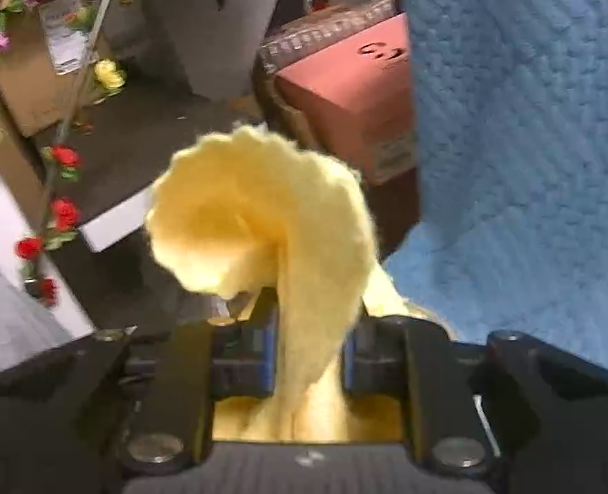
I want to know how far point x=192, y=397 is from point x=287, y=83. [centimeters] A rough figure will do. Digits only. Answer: 81
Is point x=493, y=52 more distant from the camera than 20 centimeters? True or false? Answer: true
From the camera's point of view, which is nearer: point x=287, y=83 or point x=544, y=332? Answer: point x=544, y=332
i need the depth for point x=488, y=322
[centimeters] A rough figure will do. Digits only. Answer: 30
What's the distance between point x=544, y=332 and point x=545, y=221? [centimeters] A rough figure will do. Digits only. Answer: 6
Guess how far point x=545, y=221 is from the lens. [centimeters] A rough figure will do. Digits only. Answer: 26
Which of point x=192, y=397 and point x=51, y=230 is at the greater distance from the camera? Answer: point x=51, y=230
